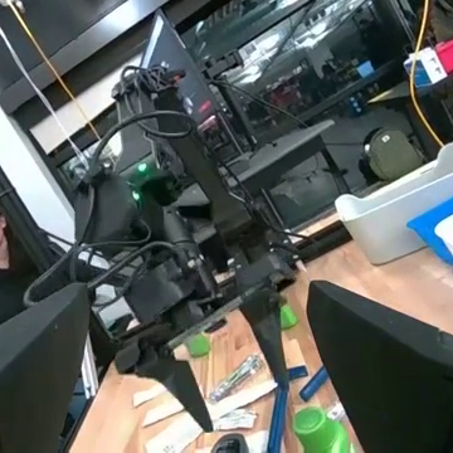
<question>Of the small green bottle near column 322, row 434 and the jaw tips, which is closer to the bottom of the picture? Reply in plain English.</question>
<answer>The small green bottle near column 322, row 434 is nearer the bottom of the picture than the jaw tips.</answer>
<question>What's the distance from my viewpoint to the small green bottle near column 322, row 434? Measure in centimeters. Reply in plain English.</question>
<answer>It's 24.1 cm away.</answer>
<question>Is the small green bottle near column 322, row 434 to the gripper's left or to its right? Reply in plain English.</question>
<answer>Right, as far as I can tell.</answer>
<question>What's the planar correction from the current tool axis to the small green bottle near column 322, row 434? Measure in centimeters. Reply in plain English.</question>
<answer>Move 8.1 cm to the right and 14.4 cm down.</answer>
